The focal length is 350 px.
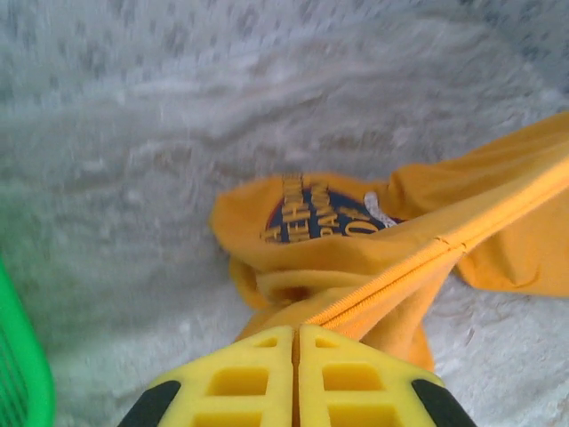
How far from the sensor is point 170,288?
380 millimetres

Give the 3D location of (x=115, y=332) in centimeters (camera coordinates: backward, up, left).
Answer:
(-35.2, -12.0, 17.7)

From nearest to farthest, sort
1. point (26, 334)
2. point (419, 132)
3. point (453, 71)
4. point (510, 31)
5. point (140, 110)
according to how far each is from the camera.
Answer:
point (26, 334), point (140, 110), point (419, 132), point (453, 71), point (510, 31)

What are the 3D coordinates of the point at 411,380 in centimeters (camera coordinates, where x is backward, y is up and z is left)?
(-6.2, -3.0, -2.2)

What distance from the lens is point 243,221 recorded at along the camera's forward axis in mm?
405

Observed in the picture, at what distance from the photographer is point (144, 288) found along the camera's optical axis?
14.80 inches

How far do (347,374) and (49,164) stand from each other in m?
0.477

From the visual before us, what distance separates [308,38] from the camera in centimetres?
59.9

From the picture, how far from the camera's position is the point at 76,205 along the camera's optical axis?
1.332 feet

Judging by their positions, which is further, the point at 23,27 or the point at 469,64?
the point at 469,64

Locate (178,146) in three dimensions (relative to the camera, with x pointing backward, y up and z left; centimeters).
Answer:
(-46.2, 9.0, 14.7)

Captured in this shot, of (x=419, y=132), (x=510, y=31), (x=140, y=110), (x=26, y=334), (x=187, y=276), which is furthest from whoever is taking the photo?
(x=510, y=31)

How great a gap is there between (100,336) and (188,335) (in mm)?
86

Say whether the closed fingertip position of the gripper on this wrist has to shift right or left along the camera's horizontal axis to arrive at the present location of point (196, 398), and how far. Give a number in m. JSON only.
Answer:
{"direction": "left", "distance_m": 0.017}

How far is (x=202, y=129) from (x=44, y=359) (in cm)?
32.3

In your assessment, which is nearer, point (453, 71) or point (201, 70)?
point (201, 70)

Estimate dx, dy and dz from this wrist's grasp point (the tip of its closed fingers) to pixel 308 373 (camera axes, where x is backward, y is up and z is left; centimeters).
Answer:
(2.7, 0.5, -0.2)

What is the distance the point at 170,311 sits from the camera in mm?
369

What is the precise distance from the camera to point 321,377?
0.065m

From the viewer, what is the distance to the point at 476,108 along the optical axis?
58.3cm

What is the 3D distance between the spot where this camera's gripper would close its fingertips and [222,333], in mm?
298

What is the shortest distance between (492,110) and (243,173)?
1.444ft

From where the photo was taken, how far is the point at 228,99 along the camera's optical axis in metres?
0.512

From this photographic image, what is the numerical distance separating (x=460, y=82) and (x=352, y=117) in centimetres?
23.4

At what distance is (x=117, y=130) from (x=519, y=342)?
0.569 m

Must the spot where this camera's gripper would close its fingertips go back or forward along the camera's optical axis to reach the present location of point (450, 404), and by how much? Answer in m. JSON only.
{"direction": "back", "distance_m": 0.037}

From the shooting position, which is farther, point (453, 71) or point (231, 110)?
point (453, 71)
